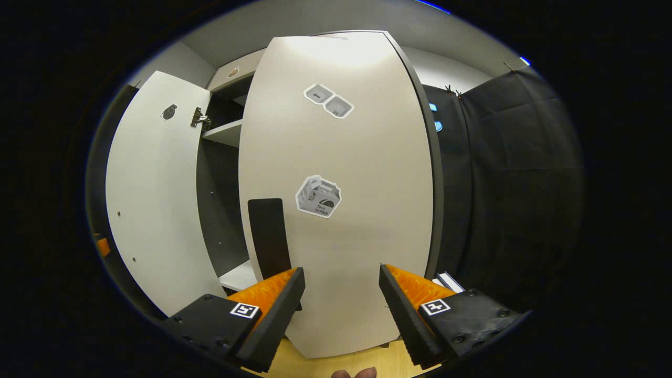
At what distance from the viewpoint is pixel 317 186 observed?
225 mm

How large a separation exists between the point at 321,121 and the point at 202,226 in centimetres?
37.1

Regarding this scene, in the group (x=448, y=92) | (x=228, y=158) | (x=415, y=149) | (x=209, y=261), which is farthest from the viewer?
(x=448, y=92)

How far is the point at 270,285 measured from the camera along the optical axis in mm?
104

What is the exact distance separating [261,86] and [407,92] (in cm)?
25.8

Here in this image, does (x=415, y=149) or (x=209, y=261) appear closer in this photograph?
(x=415, y=149)

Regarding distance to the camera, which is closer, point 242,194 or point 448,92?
point 242,194

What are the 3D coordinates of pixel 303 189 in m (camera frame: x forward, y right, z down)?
(0.226, -0.045, -0.005)

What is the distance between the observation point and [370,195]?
0.733 feet

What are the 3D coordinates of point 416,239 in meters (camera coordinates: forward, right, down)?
(0.222, 0.119, 0.078)

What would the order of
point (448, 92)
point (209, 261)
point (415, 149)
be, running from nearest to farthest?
point (415, 149) → point (209, 261) → point (448, 92)

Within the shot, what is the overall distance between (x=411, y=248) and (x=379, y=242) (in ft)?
0.17

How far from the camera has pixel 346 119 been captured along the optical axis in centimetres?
22.2

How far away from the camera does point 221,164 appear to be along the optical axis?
1.275 ft

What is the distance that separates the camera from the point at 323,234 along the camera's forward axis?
0.746ft

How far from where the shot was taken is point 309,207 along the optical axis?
227 millimetres

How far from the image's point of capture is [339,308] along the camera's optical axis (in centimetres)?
23.2

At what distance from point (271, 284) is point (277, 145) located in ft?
0.67

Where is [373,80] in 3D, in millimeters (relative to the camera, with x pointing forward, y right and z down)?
(220, 61, -215)

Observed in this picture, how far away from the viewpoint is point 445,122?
2.677ft

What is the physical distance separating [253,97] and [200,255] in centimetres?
39.2

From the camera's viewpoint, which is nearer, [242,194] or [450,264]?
[242,194]

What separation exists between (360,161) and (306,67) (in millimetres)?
229
